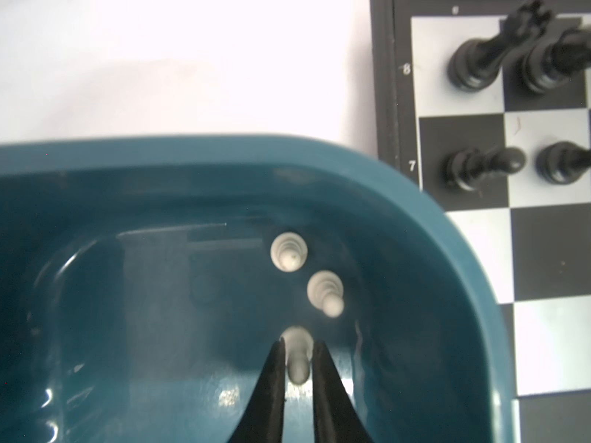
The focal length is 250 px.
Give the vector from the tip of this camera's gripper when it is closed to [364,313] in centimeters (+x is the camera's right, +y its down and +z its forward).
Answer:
(2.9, -1.2, 1.2)

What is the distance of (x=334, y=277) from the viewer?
0.358ft

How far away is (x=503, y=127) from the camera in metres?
0.097

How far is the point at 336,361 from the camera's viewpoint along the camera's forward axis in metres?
0.112

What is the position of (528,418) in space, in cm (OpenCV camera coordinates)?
(9.4, 7.5, 10.1)

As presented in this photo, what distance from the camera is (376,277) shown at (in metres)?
0.093

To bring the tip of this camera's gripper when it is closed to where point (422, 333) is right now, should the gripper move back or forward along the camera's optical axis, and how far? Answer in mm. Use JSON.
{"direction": "back", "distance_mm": 25}

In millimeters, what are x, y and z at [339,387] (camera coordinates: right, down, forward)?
(12, 44, 71)

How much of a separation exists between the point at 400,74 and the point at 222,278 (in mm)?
107

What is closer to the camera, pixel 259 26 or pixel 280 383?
pixel 280 383

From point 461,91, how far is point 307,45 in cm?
6.9

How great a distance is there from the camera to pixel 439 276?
55 mm

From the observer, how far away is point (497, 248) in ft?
0.322

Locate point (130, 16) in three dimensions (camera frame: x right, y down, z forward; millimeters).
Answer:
(-74, -86, 110)

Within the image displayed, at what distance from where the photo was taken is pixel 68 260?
0.106 metres

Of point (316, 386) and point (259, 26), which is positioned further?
point (259, 26)

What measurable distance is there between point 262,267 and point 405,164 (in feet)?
0.234

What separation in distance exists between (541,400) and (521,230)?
0.066 m

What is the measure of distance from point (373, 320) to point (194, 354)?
0.079 m

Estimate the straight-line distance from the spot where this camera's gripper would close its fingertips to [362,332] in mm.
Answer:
31

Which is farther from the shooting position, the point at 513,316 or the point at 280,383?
the point at 513,316

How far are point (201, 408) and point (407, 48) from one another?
0.165m

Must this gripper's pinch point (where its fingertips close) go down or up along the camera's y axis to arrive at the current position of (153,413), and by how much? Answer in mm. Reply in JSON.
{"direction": "down", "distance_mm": 30}

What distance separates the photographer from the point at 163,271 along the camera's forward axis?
0.359 ft

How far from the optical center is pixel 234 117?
113 mm
